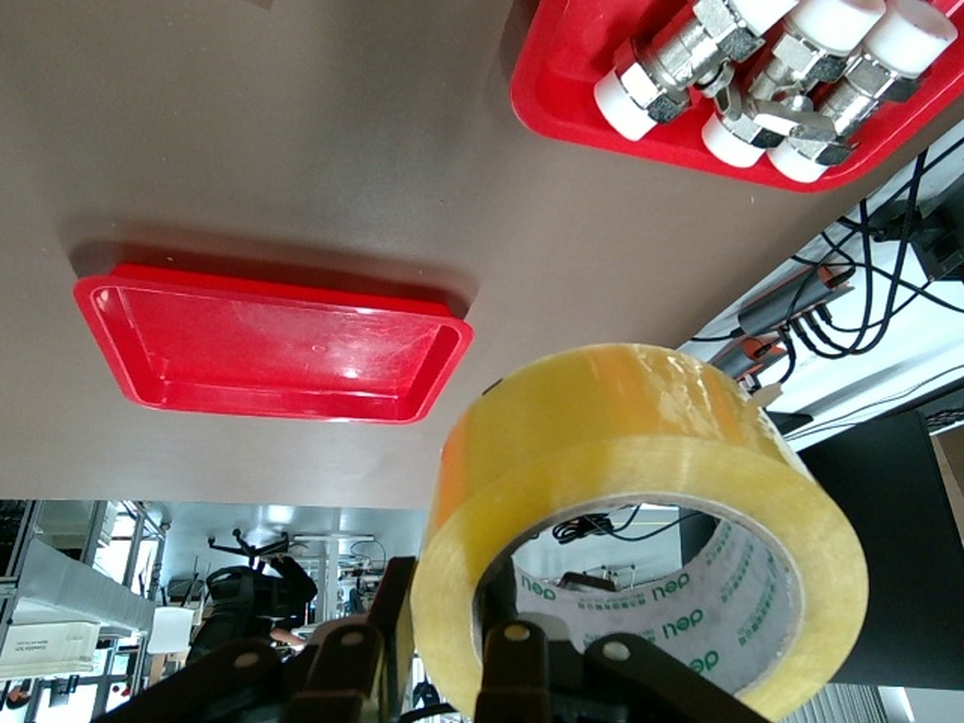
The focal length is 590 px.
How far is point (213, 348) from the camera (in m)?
0.596
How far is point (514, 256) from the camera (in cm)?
50.8
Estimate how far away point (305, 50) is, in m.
0.327
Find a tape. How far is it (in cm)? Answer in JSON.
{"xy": [594, 428], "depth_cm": 12.7}
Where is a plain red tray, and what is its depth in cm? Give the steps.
Location: (192, 342)
Edge pixels: (92, 330), (449, 373)
Size in pixels = √((449 − 92)² + (373 − 330)²) = 360 px
Actual size ≈ 33.2 cm
Distance from the camera = focal length × actual size ÷ size in pixels = 590 × 33.2 ÷ 360 = 54.4 cm
